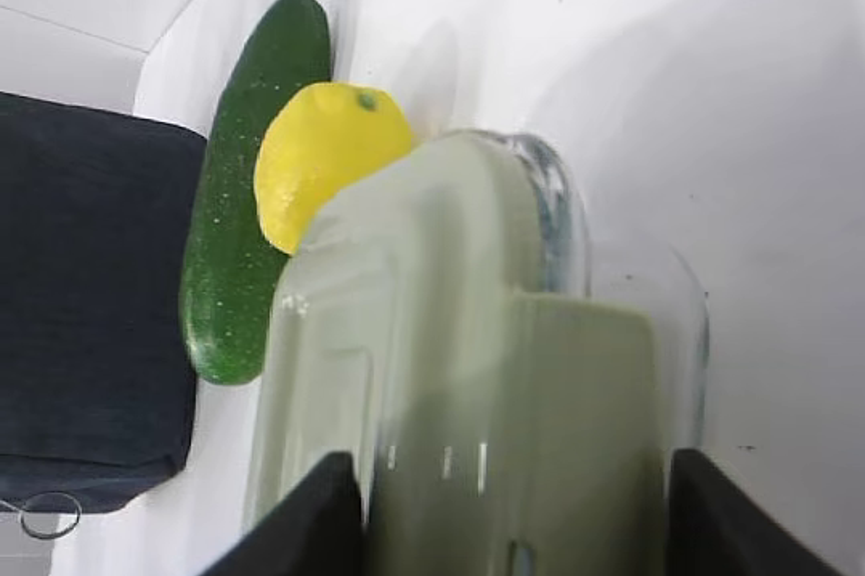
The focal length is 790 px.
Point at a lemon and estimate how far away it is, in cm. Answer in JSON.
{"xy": [337, 132], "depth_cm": 23.4}
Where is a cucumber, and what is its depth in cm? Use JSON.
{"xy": [230, 268], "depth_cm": 32.3}
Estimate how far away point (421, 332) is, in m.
0.11
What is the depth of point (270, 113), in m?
0.33
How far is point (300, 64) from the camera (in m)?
0.33
